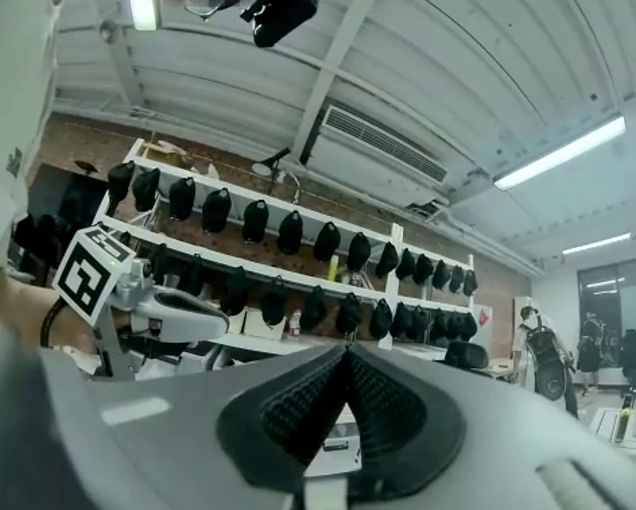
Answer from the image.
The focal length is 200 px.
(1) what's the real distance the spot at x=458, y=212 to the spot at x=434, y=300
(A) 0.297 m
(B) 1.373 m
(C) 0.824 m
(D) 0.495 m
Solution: B
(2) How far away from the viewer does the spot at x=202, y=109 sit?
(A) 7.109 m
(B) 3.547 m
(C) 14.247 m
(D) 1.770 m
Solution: D
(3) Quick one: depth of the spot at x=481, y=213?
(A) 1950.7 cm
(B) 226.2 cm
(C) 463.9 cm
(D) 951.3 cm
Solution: B
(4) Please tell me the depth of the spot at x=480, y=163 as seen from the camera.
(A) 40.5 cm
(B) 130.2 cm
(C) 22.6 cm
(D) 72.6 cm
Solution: B
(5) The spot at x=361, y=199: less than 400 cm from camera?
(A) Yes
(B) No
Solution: A
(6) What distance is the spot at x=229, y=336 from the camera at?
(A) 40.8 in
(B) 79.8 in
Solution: A
